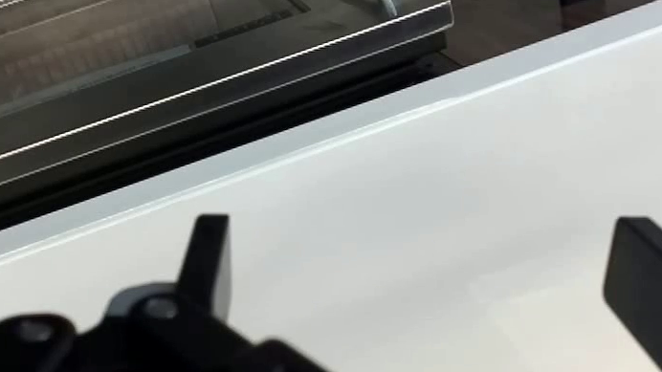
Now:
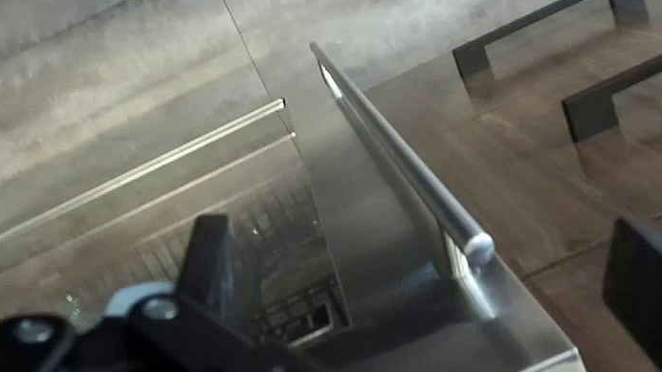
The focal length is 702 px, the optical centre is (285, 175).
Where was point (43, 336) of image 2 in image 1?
on the gripper
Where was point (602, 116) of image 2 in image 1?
out of view
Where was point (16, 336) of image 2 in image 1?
on the gripper
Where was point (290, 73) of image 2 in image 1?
out of view
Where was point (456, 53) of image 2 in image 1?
out of view
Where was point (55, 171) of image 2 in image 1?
out of view
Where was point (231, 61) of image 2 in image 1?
out of view
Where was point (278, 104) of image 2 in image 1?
out of view
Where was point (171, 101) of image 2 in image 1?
out of view
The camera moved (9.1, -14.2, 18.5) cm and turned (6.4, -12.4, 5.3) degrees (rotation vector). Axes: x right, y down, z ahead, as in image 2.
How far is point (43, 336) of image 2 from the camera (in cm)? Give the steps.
Match in image 1: it moves with the camera, so can't triangulate
Depth ≈ 10.9 cm
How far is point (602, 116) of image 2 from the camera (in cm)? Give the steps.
Match in image 1: out of view, so can't triangulate
Depth ≈ 53.0 cm
